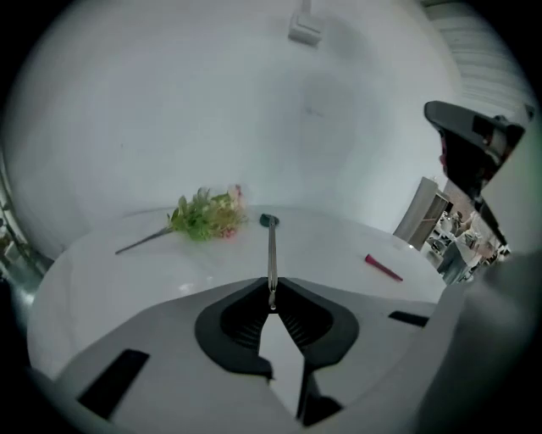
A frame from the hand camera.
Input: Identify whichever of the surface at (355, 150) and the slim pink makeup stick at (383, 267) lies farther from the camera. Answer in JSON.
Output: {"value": "surface at (355, 150)"}
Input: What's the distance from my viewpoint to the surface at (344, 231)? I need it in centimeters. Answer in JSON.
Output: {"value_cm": 36.4}
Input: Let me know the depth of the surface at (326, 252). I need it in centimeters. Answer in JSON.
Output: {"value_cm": 28.2}
